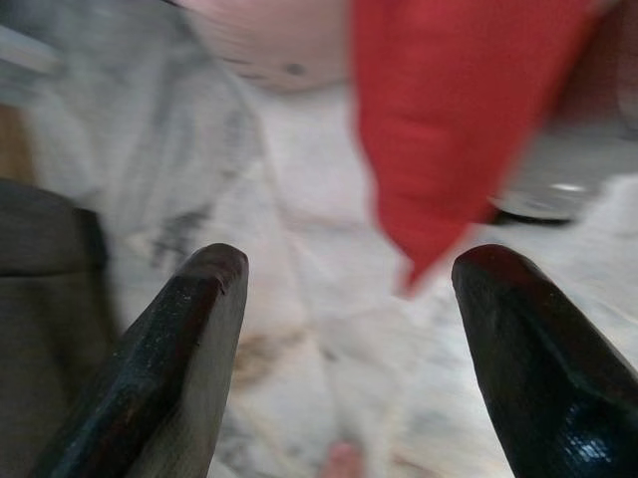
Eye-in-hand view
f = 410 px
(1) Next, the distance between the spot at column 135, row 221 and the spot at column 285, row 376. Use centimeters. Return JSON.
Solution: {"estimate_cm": 47.2}
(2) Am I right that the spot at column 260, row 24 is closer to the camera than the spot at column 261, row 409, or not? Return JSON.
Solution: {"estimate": true}
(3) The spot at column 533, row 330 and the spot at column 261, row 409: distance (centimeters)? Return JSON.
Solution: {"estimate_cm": 82.4}
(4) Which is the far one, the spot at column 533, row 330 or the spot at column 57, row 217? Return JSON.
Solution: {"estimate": "spot at column 57, row 217"}
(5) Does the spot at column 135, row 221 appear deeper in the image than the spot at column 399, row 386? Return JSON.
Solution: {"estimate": true}
